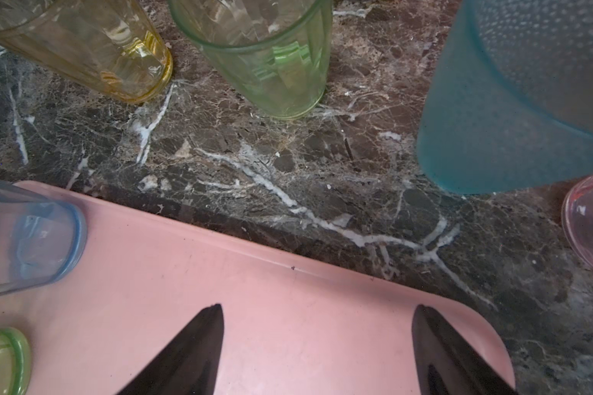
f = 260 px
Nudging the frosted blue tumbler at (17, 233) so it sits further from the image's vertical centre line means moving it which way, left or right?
Left.
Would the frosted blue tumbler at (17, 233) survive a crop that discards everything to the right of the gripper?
Yes.
